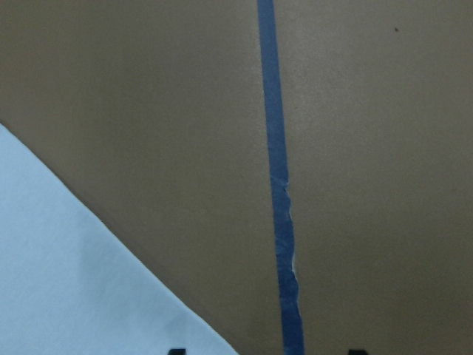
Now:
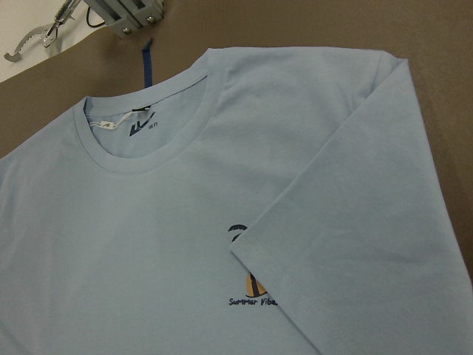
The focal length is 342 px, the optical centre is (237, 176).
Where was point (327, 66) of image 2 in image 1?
out of view
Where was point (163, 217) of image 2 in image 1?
out of view
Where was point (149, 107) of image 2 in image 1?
out of view
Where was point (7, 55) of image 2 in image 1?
out of view
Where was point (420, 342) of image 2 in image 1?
out of view
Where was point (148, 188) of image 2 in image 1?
out of view
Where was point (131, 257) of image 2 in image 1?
out of view
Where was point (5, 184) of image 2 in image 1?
out of view
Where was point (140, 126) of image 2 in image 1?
out of view
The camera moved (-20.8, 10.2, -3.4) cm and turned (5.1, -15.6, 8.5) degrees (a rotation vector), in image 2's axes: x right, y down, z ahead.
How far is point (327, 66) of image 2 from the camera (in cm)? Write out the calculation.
In image 1: out of view, so can't triangulate
Estimated depth ≈ 29.7 cm
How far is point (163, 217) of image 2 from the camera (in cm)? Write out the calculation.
In image 1: out of view, so can't triangulate
Estimated depth ≈ 31.7 cm
